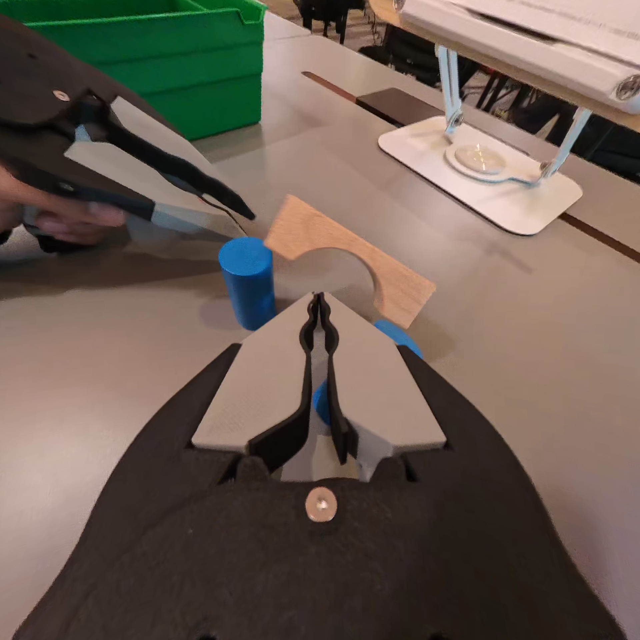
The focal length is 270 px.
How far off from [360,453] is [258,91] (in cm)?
40.4

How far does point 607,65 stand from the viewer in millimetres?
166

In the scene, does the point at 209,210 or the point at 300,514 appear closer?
the point at 300,514

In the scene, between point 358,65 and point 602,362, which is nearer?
point 602,362

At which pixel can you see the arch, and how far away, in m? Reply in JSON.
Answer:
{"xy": [398, 277], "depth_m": 0.148}

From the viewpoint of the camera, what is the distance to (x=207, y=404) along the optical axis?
7.3 centimetres

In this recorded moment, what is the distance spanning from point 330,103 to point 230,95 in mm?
172

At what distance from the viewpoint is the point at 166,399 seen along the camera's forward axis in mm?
164

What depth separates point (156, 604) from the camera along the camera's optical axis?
0.127ft

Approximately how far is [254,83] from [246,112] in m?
0.030

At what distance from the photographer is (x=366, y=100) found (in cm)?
42.4

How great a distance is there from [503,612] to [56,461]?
19.8 centimetres

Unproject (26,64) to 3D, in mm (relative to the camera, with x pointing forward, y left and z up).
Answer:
(132, 145, 126)

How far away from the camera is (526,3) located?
189 millimetres

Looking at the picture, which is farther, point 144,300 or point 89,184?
point 144,300

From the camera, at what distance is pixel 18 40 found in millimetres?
134

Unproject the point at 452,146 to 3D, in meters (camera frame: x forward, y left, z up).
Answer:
(0.351, -0.173, 0.227)

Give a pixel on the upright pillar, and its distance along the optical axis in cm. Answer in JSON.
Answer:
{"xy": [247, 277], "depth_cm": 14.4}

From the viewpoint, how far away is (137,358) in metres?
0.175
